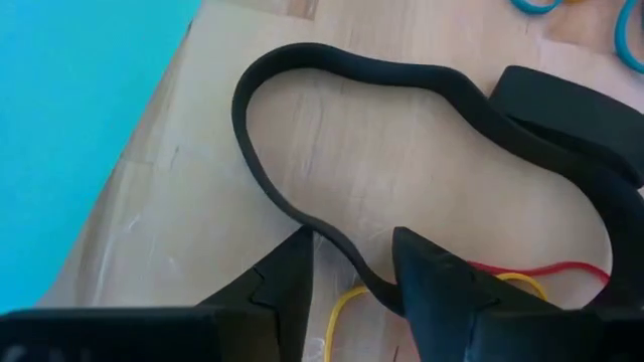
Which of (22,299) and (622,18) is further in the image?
(622,18)

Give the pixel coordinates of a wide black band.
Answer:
[336, 62]

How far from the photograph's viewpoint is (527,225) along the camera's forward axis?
116mm

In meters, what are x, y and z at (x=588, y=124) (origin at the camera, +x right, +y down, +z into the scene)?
(0.085, -0.019, 0.104)

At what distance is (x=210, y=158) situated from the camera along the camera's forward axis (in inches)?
4.41

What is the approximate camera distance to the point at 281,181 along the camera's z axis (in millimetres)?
113

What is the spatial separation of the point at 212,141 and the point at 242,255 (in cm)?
4.1

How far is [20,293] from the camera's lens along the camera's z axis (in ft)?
0.34

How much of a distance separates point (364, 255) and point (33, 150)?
0.12m

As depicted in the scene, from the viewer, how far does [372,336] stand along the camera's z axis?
108mm

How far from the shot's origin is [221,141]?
0.11 m

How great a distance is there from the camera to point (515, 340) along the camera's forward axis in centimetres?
4.9

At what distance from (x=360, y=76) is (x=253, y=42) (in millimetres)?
41

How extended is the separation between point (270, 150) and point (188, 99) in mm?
34

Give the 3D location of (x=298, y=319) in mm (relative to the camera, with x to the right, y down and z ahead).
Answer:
(-6, 32, 78)

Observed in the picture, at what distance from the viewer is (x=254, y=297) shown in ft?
0.20
